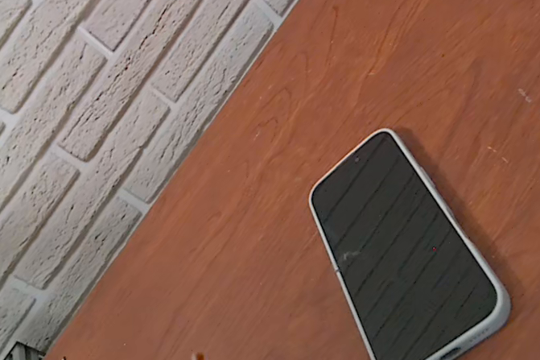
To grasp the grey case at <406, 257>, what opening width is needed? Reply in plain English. Width-wise, the grey case at <406, 257> comes in at 7.4 cm.
